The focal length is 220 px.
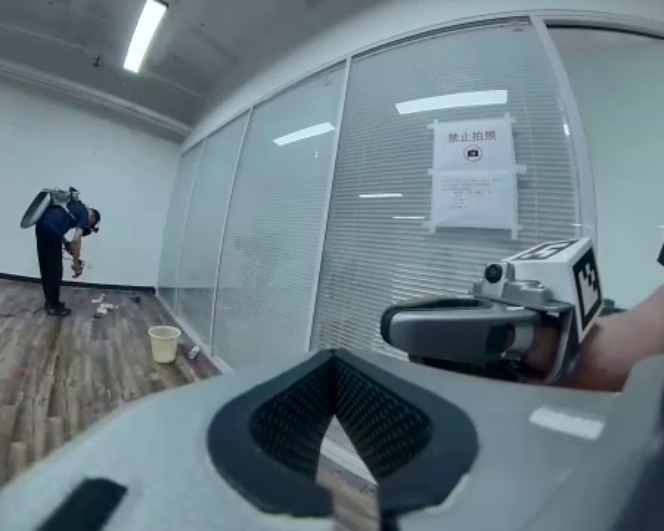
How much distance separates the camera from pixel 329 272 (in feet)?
3.659

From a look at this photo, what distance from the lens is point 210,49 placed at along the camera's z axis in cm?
199.1

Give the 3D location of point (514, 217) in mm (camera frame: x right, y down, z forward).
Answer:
(651, -158, 657)

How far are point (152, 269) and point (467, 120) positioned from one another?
13.839ft

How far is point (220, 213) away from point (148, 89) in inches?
113.93

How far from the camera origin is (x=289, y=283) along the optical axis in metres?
1.273

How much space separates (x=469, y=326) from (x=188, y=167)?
3630 mm

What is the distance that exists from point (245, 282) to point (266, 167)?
857 millimetres

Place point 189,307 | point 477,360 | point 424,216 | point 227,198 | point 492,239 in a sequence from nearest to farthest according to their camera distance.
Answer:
point 477,360
point 492,239
point 424,216
point 227,198
point 189,307

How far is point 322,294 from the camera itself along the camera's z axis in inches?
44.53

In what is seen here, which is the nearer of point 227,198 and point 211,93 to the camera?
point 227,198

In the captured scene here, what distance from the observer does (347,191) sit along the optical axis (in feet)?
3.539

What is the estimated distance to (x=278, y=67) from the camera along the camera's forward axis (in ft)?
5.199

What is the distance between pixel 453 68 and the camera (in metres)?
0.750

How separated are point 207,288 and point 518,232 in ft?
7.313

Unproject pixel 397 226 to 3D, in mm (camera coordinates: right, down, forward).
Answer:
(281, -165, 921)

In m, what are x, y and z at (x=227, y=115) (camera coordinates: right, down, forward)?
(-1.178, -1.673, 2.045)

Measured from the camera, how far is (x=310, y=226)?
1.208 metres

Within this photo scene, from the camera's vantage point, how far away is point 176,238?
259.3 cm

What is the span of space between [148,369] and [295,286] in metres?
1.392

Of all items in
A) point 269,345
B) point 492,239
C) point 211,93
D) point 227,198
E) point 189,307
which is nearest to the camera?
point 492,239

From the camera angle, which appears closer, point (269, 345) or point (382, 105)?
point (382, 105)

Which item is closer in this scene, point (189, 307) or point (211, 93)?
point (189, 307)
